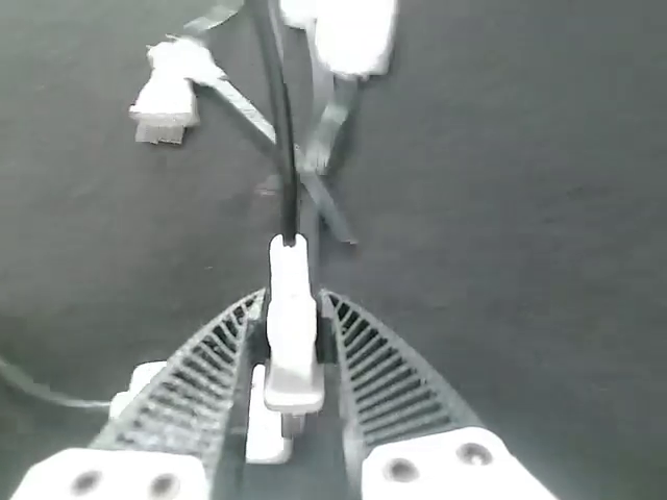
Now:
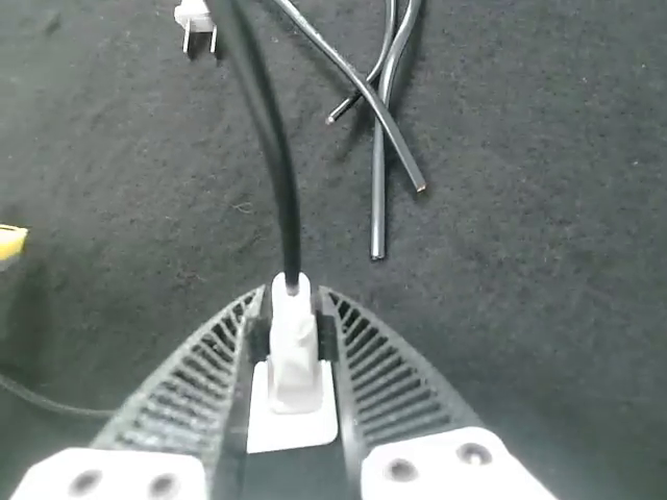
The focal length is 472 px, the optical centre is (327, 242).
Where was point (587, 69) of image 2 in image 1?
[489, 149]
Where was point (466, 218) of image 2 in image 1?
[392, 272]
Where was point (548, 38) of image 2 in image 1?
[456, 126]
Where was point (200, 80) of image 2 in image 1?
[159, 164]
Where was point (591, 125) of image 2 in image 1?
[494, 193]
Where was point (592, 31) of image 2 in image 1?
[492, 120]
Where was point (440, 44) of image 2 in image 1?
[367, 132]
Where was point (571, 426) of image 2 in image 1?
hidden
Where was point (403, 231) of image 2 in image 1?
[337, 285]
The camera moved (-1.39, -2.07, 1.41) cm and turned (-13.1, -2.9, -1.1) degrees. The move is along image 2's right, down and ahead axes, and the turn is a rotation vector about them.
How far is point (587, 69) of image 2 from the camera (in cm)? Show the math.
In image 1: (489, 149)
Lens distortion: small
With the camera's turn undone = (489, 149) rotated by (13.1, 2.9, 1.1) degrees = (533, 30)
Shift in x = 533 - 587 = -54 px
Pixels from centre = 533 - 327 = 206 px
Depth = (focal length * move right - pixels from centre * move ahead) / shift = (472 * (-1.39) - 206 * 1.41) / (-54) = (-656.08 - 290.46) / (-54) = -946.54 / (-54) = 17.5 cm
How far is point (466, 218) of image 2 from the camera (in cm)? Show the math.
In image 1: (392, 272)
Lens distortion: small
With the camera's turn undone = (392, 272) rotated by (13.1, 2.9, 1.1) degrees = (418, 165)
Shift in y = 165 - 218 = -53 px
Pixels from centre = 165 - 242 = -77 px
Depth = (focal length * move down - pixels from centre * move ahead) / shift = (472 * (-2.07) - (-77) * 1.41) / (-53) = (-977.04 - (-108.57)) / (-53) = -868.47 / (-53) = 16.4 cm
